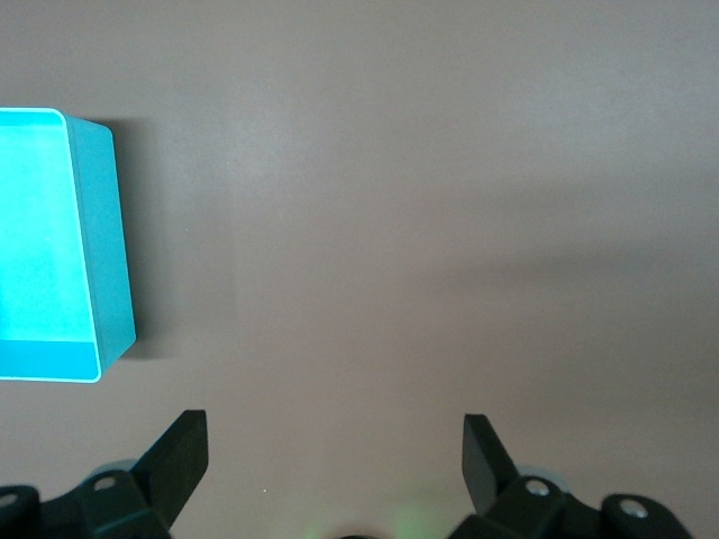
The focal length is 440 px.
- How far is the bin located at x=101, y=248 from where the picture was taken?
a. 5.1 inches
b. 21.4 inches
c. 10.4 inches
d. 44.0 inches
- b.
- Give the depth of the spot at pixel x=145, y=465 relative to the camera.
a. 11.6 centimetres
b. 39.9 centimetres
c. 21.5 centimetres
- a.
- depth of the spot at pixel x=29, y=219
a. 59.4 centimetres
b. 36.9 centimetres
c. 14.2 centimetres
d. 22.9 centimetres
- a.
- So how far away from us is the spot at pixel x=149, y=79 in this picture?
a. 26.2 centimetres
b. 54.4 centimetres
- b.
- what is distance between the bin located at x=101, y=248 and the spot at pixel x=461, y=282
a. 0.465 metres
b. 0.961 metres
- a.
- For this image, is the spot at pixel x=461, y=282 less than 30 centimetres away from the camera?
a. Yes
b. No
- b.
